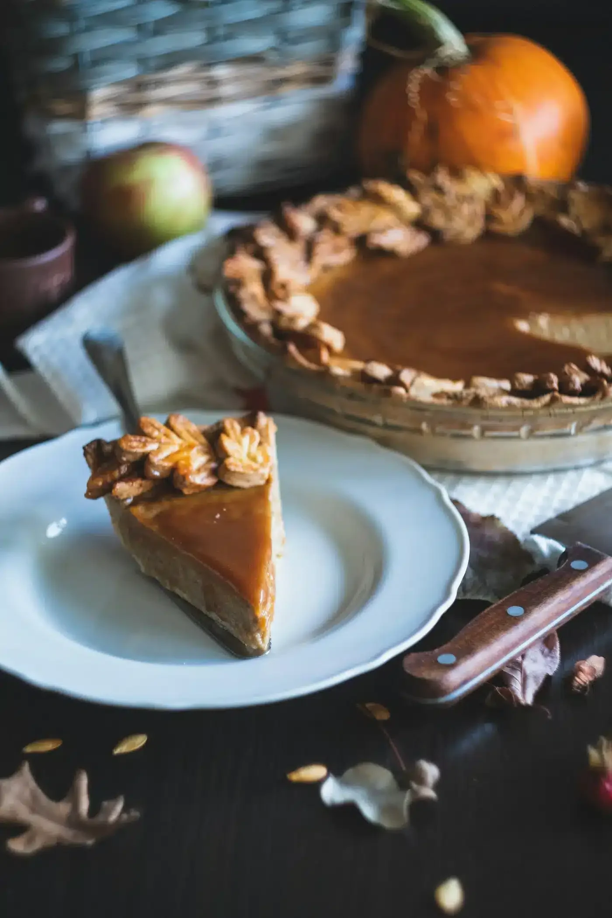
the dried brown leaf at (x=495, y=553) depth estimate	66.4 cm
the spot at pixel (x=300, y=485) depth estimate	70.9 cm
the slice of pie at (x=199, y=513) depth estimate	65.7 cm
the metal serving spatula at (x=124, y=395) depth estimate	75.6 cm
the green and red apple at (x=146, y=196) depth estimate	91.4 cm
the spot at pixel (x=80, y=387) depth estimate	79.5 cm
